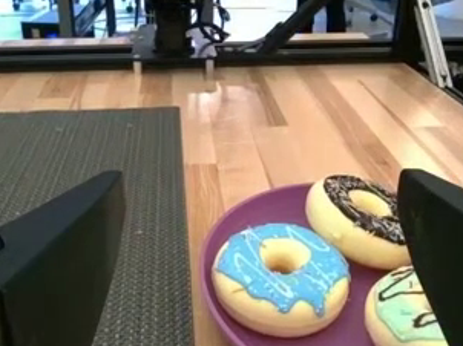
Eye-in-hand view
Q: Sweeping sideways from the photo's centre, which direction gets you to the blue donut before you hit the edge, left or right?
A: right
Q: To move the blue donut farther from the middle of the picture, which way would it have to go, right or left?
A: right
